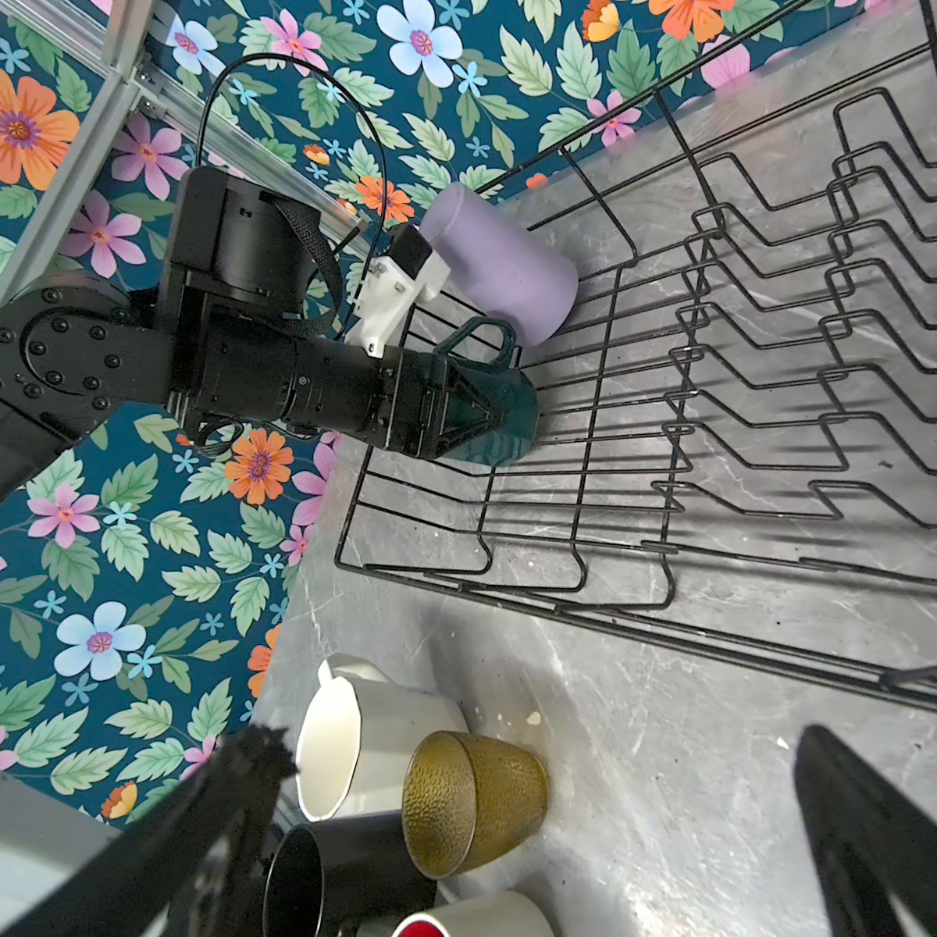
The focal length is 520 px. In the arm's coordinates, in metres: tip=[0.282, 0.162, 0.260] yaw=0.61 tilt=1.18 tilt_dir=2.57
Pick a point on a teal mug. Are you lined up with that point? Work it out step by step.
Teal mug: at (510, 402)
Spot straight below the gripper: (878, 778)
Gap right in the picture ≈ -0.164 m
Gap up in the picture ≈ 0.250 m
Picture right, in the arm's axes = (cos(yaw), sin(yaw)) = (cos(0.61), sin(0.61)) = (0.820, 0.573)
Picture up, in the arm's axes = (-sin(yaw), cos(yaw)) = (-0.573, 0.820)
Move = gap right × picture right + gap up × picture up = -0.164 × (0.820, 0.573) + 0.250 × (-0.573, 0.820) = (-0.278, 0.111) m
Target = tip + move = (0.282, 0.162) + (-0.278, 0.111) = (0.004, 0.273) m
Length of the move = √((-0.278)² + 0.111²) = 0.299 m
Lined up (within 0.02 m)? 0.299 ≥ 0.02, so no
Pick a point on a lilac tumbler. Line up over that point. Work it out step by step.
Lilac tumbler: at (502, 259)
Spot straight below the gripper: (878, 778)
Gap right in the picture ≈ -0.132 m
Gap up in the picture ≈ 0.346 m
Picture right, in the arm's axes = (cos(yaw), sin(yaw)) = (cos(0.61), sin(0.61)) = (0.820, 0.573)
Picture up, in the arm's axes = (-sin(yaw), cos(yaw)) = (-0.573, 0.820)
Move = gap right × picture right + gap up × picture up = -0.132 × (0.820, 0.573) + 0.346 × (-0.573, 0.820) = (-0.306, 0.208) m
Target = tip + move = (0.282, 0.162) + (-0.306, 0.208) = (-0.024, 0.370) m
Length of the move = √((-0.306)² + 0.208²) = 0.370 m
Lined up before moving (within 0.02 m)? 0.370 ≥ 0.02, so no
